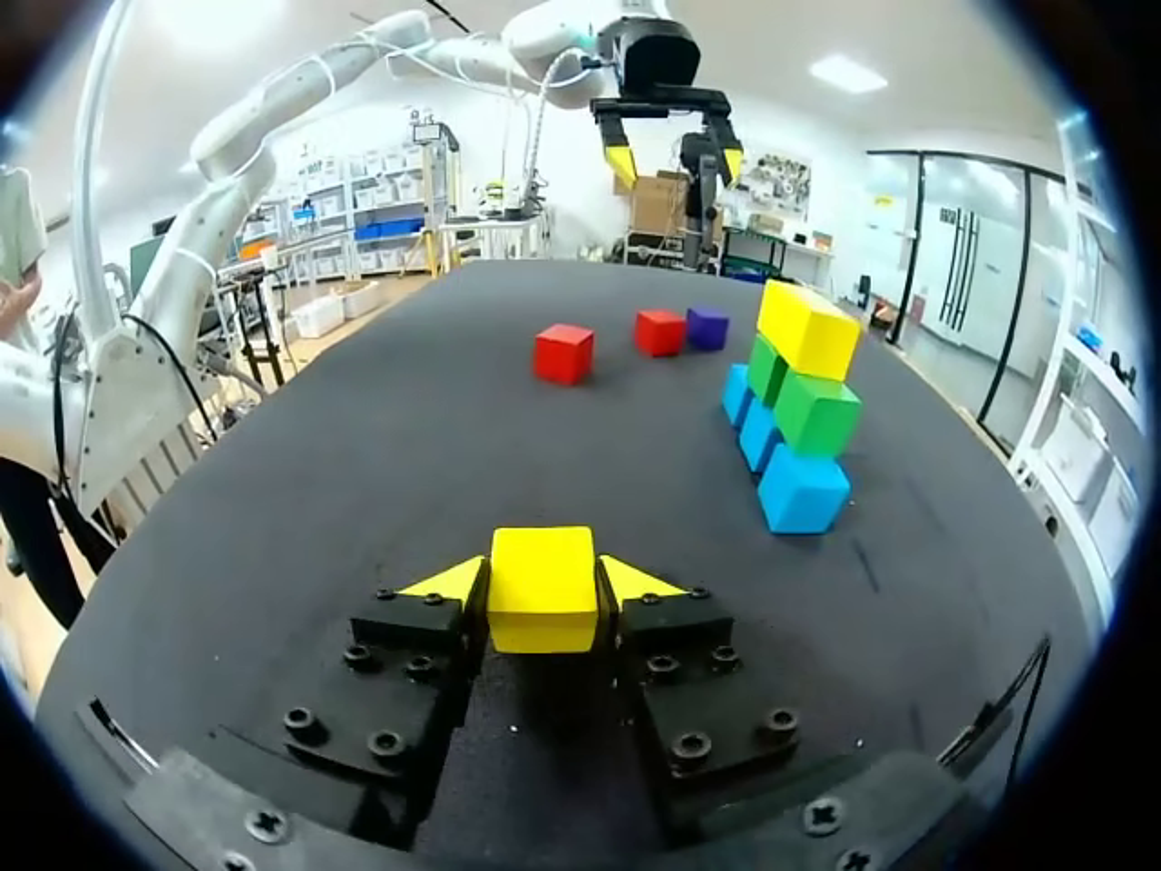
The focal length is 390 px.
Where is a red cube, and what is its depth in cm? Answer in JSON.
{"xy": [563, 358], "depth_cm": 24.8}
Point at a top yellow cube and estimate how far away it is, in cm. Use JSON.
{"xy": [804, 325], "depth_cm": 13.8}
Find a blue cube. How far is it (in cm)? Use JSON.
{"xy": [804, 490], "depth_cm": 13.3}
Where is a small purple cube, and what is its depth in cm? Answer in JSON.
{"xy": [708, 327], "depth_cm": 31.2}
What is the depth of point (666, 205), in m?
3.129
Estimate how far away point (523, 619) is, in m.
0.091
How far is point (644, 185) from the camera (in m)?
3.125
